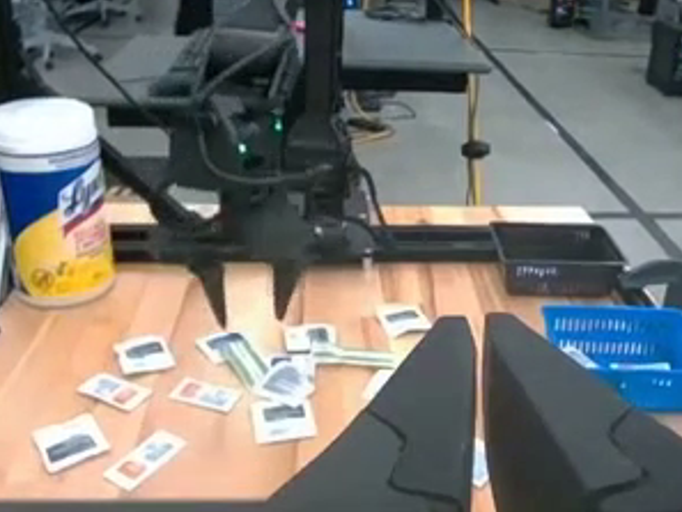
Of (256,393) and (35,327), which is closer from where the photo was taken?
(256,393)

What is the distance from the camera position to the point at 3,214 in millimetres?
849

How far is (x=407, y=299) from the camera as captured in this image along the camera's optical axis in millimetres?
874

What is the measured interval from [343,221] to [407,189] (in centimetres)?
239.9

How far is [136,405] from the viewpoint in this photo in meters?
0.705

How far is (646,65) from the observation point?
5.679m

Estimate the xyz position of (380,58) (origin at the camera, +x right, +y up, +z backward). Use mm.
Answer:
(77, 379, -1405)

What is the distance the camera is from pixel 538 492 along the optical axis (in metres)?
0.075

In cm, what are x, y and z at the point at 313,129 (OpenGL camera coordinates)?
(-3.1, 15.1, -88.4)

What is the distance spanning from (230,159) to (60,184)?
27.3 centimetres

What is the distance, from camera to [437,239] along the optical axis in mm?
993

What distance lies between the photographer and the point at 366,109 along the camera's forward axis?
14.501 feet

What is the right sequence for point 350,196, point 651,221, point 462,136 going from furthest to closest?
point 462,136, point 651,221, point 350,196

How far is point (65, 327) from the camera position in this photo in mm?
822

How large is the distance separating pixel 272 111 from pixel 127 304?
0.326 m

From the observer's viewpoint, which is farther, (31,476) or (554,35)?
(554,35)

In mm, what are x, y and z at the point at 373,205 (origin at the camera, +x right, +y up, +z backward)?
(47, 71, -1030)

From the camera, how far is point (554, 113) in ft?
15.005

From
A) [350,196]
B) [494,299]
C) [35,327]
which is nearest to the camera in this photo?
[35,327]

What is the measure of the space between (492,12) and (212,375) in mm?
6768

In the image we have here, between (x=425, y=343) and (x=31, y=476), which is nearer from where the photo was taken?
(x=425, y=343)

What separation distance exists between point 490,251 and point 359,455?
3.016 feet

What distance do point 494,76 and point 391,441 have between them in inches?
215.48
